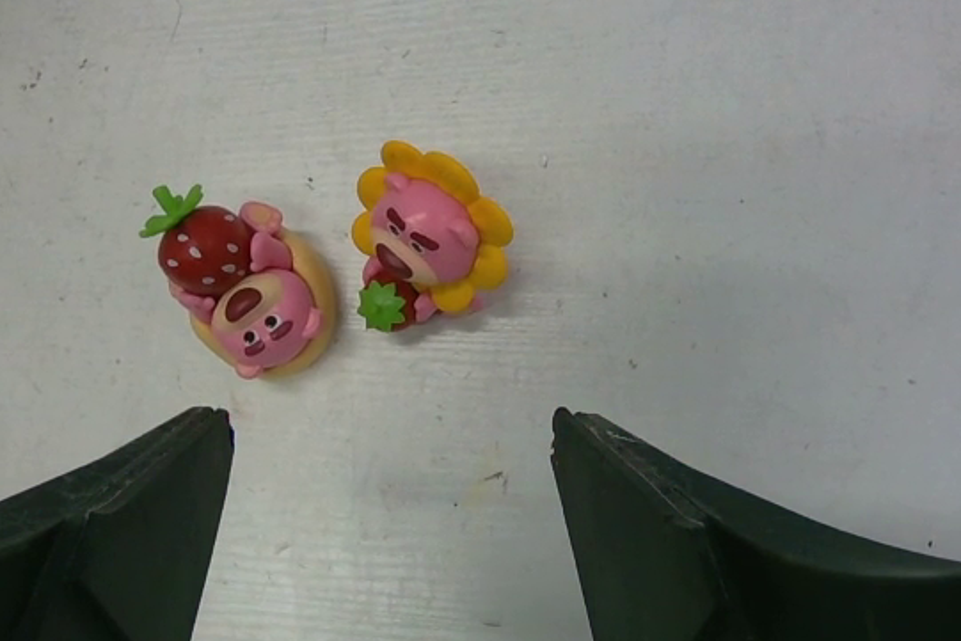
Does moving the strawberry @ (206, 244) to the image centre require decreasing its x-coordinate? -> No.
Would a person facing the camera see the strawberry @ (206, 244) to the left of the flower toy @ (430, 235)? -> No.
